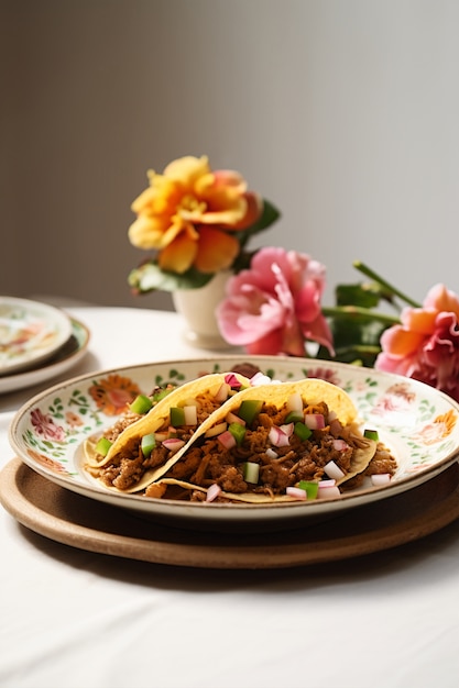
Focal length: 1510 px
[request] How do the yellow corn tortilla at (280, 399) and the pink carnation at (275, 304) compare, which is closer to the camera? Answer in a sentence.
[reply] That's the yellow corn tortilla.
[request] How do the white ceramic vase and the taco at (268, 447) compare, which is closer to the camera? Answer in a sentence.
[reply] That's the taco.
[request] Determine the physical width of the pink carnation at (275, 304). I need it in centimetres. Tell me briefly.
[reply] roughly 9.0 cm
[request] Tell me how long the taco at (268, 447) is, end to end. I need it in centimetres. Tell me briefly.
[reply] Best guess, 12.6 cm.
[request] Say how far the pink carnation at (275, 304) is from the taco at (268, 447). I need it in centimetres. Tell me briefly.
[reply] Looks like 27.1 cm.
